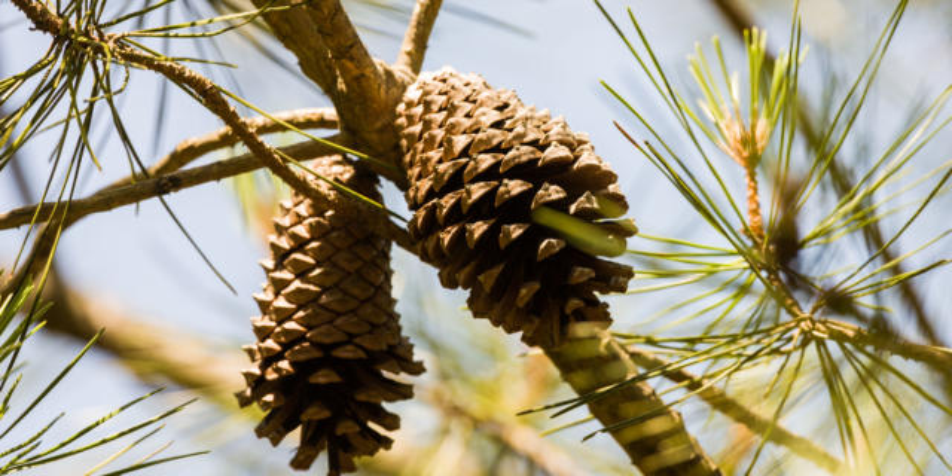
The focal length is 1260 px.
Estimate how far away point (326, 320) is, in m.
0.45
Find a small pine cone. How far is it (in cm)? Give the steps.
Position in the image: (512, 206)
Endpoints: (420, 78), (592, 319)
Size in the image = √((592 - 420)² + (319 - 78)²) = 296 px
Physical size ≈ 9.3 cm
Depth = focal length × physical size / size in the image = 1260 × 9.3 / 296 = 39.6 cm
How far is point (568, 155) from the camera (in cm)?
39.7
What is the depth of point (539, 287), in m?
0.38
